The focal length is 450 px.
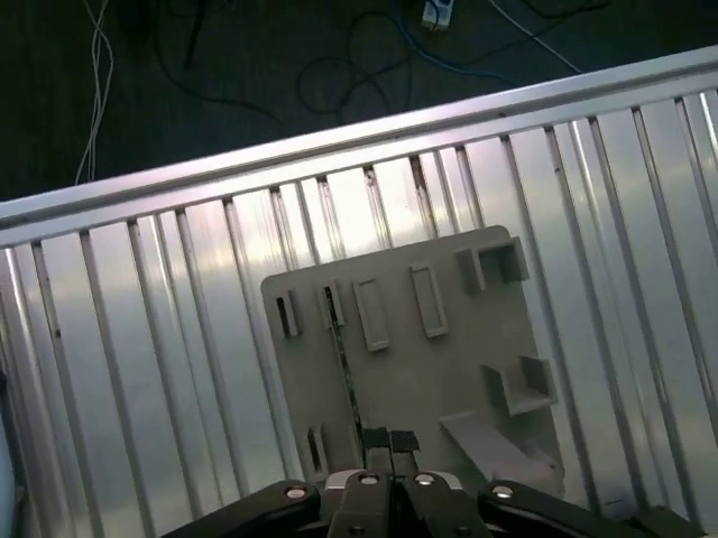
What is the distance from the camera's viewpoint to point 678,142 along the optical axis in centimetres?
37.9

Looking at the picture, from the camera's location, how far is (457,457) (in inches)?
14.04

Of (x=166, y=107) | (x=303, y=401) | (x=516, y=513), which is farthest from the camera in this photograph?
(x=166, y=107)

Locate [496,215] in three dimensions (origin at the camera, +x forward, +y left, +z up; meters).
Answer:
(0.372, -0.117, 0.050)

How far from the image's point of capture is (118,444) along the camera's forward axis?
0.354 m

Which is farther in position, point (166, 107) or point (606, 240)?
point (166, 107)

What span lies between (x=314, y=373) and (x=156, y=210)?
18.6cm

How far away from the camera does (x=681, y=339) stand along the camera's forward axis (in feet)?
1.219

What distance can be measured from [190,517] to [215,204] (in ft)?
0.831

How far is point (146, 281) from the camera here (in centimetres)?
36.2

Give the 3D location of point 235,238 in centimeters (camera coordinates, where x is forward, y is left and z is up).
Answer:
(36.9, 10.1, 3.1)

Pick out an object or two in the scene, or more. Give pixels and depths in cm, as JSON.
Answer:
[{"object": "gray holder tray", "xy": [449, 371], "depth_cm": 35.7}, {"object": "floor", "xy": [282, 67], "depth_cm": 119.6}]

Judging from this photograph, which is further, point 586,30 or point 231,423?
point 586,30

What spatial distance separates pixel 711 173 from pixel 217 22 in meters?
1.224

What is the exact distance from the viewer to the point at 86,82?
1.187 meters

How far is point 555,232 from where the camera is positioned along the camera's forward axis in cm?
37.3

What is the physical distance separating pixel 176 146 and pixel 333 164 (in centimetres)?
96.2

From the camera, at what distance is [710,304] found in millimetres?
373
